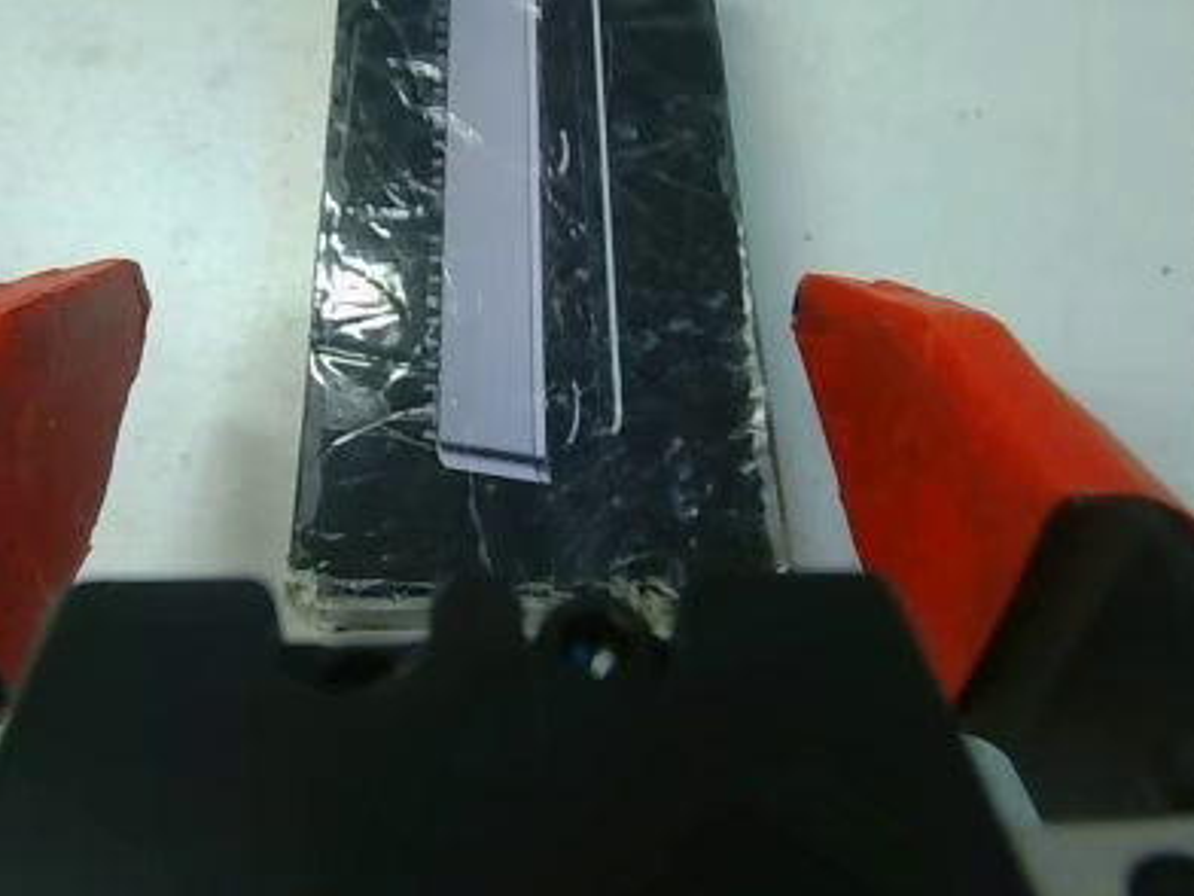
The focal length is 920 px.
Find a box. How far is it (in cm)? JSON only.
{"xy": [537, 367], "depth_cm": 10.8}
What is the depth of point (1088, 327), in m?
0.133
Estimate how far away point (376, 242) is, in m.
0.116
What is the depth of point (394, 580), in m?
0.101
